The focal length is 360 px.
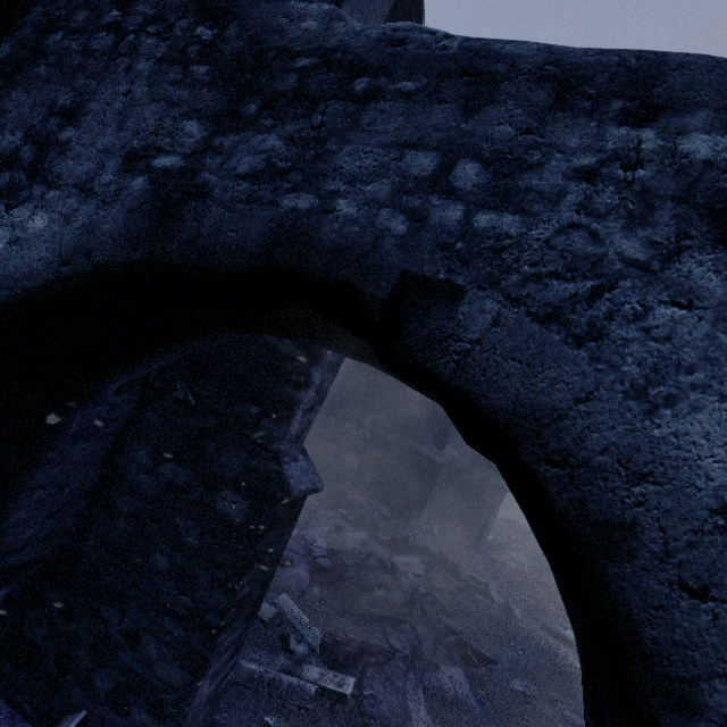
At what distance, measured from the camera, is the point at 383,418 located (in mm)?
11602

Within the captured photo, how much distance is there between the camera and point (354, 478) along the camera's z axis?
10.6 meters

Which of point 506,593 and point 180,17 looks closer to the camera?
point 180,17

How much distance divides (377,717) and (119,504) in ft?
9.41

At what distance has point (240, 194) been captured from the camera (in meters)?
1.13

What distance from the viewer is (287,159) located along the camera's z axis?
1.12 m

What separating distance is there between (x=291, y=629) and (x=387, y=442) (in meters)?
7.12

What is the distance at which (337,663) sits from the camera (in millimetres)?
3611

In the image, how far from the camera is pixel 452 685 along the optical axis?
404 cm

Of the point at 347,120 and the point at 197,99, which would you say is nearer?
the point at 347,120

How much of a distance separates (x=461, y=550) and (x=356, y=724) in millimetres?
7705

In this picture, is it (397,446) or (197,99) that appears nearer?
(197,99)

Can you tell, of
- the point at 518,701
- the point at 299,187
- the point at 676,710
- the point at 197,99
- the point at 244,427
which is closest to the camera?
the point at 676,710

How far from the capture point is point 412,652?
4191 millimetres

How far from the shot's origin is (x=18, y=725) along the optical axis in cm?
236

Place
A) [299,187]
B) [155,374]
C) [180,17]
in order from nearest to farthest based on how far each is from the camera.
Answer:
1. [299,187]
2. [180,17]
3. [155,374]

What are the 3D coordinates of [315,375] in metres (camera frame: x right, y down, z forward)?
(-0.35, 0.09, 2.64)

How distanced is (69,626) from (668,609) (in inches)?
134

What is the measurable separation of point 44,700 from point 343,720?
7.24ft

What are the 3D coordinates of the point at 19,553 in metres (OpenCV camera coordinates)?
(-2.19, 1.21, 2.31)

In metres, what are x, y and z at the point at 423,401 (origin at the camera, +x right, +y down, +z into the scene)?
(1.85, 1.18, 11.27)

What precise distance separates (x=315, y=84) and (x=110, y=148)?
0.81 m

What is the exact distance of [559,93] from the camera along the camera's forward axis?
94 cm
